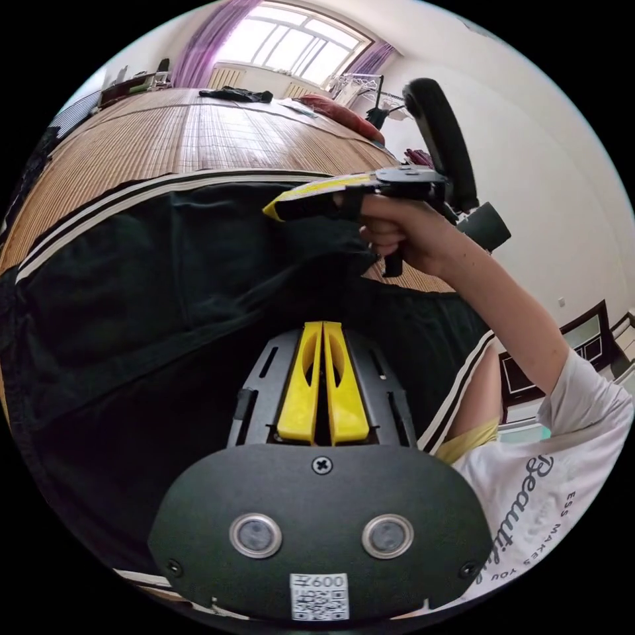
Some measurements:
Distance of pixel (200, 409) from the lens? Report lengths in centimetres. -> 14.3 cm
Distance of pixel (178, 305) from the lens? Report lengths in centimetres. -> 17.2 cm
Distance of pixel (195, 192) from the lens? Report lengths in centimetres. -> 23.2 cm
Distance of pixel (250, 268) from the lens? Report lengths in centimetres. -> 23.5 cm
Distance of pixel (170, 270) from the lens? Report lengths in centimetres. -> 17.7 cm
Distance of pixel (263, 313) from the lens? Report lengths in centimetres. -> 20.0 cm
